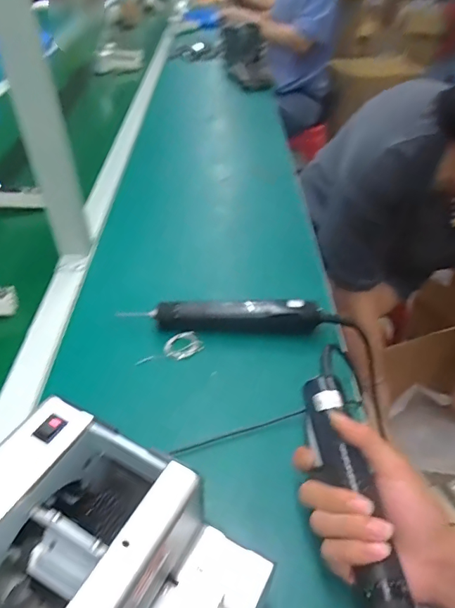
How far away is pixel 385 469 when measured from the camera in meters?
0.348

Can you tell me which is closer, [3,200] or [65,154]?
[65,154]

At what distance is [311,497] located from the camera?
34.9 cm

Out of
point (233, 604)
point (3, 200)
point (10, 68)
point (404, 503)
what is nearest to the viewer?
point (233, 604)

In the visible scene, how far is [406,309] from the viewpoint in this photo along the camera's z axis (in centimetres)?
143.8

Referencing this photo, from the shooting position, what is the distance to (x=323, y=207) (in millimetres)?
894

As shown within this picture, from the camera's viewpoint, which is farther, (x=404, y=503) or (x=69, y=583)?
(x=404, y=503)

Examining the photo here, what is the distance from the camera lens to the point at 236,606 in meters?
0.302

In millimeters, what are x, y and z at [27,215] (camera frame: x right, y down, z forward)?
(-361, -159, 812)

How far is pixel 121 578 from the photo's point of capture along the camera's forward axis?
0.746 ft

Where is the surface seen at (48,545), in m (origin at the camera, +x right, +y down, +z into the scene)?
(-0.109, 0.146, 0.267)

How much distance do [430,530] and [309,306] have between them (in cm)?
27.8

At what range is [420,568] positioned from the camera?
325mm

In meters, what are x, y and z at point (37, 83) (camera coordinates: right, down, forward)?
(-0.223, -0.259, 0.533)

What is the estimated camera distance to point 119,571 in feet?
0.751

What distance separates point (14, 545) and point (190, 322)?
0.323 meters

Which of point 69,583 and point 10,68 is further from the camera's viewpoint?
point 10,68

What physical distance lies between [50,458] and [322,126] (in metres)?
1.954

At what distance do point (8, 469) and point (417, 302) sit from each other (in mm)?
1377

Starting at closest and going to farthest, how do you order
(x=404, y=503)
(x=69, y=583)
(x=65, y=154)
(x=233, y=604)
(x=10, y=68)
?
(x=69, y=583) < (x=233, y=604) < (x=404, y=503) < (x=10, y=68) < (x=65, y=154)

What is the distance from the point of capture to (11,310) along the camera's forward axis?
58.6 centimetres

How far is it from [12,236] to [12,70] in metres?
0.362

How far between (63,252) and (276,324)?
13.57 inches
